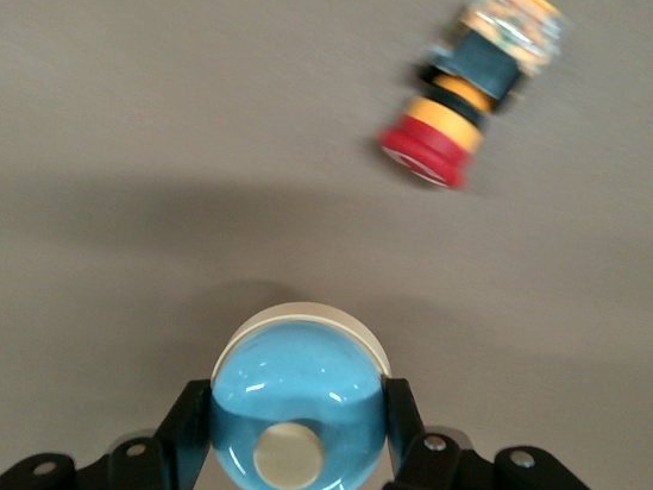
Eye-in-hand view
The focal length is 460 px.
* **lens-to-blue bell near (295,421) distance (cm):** 12.9
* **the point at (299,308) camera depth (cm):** 15.9
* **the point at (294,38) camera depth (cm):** 19.6
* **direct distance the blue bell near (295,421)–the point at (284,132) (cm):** 12.5
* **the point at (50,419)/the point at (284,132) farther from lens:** point at (50,419)
